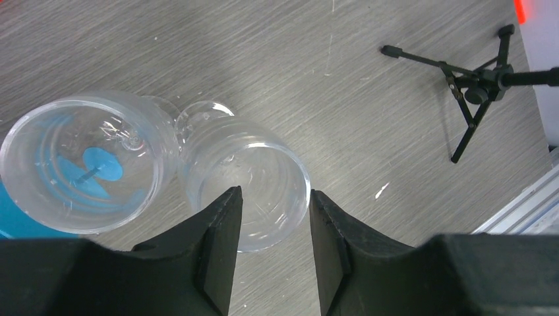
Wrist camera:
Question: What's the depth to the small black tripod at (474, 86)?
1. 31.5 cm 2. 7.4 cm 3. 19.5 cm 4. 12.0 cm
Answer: 1

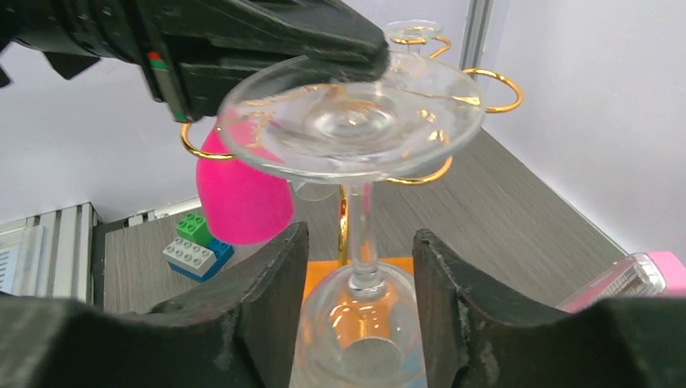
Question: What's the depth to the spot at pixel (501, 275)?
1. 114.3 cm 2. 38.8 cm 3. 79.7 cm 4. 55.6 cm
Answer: 4

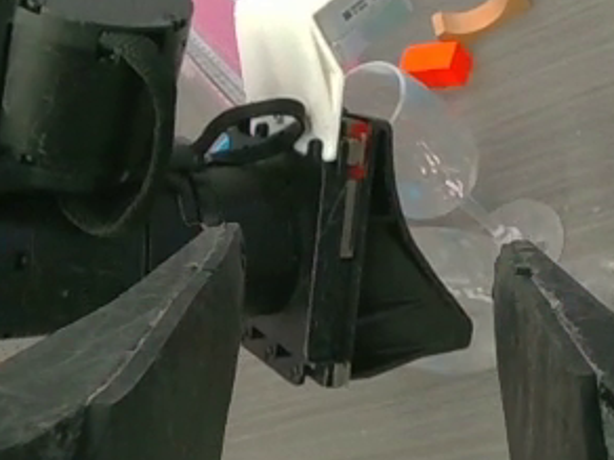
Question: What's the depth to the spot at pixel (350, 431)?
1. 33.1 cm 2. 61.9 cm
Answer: 2

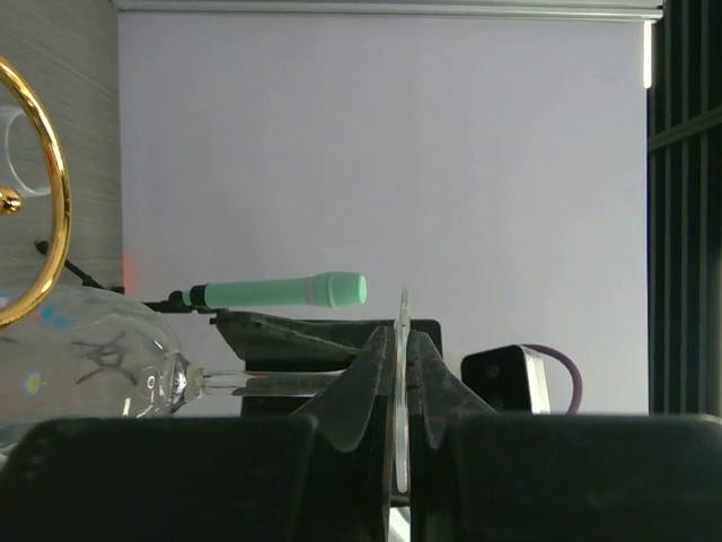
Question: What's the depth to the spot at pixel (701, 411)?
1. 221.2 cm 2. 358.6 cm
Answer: 1

